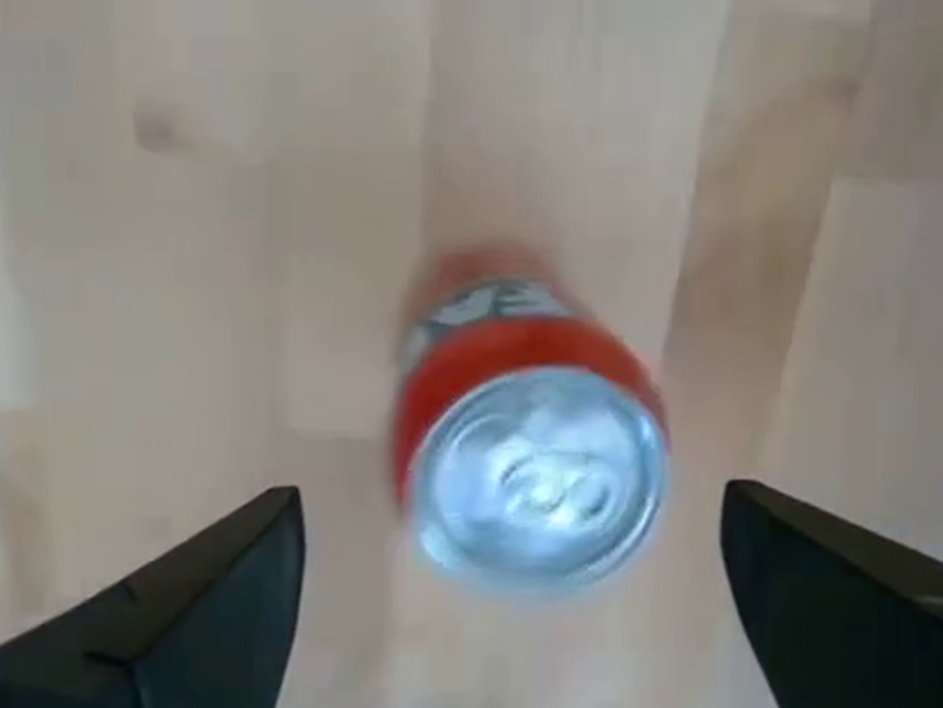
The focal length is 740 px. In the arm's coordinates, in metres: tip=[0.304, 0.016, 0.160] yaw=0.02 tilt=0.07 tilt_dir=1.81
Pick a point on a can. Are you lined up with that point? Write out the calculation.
Can: at (530, 433)
Going straight down, the gripper lands at: (494, 433)
Offset right in the image ≈ 0.007 m
Offset up in the image ≈ 0.001 m
Image right, in the arm's axes = (cos(yaw), sin(yaw)) = (cos(0.02), sin(0.02)) = (1.000, 0.020)
Image up, in the arm's axes = (-sin(yaw), cos(yaw)) = (-0.020, 1.000)
Move = offset right × image right + offset up × image up = 0.007 × (1.000, 0.020) + 0.001 × (-0.020, 1.000) = (0.007, 0.001) m
Goal = tip + move = (0.304, 0.016) + (0.007, 0.001) = (0.311, 0.017) m
Distance to move = √(0.007² + 0.001²) = 0.007 m
Lined up (within 0.02 m)? 0.007 < 0.02, so yes
